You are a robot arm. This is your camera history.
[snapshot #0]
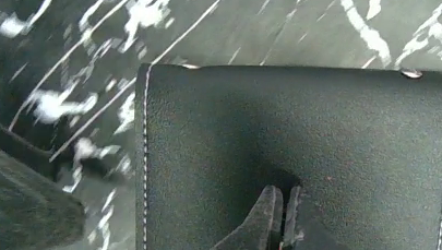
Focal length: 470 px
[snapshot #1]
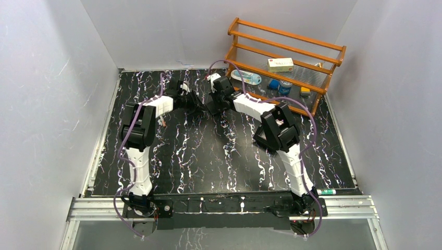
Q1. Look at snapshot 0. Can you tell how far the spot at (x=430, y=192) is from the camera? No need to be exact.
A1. about 15 cm

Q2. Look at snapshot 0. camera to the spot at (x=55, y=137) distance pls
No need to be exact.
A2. about 18 cm

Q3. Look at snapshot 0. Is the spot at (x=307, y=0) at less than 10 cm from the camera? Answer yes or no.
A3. no

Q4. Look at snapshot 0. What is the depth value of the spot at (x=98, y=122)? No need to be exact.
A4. about 18 cm

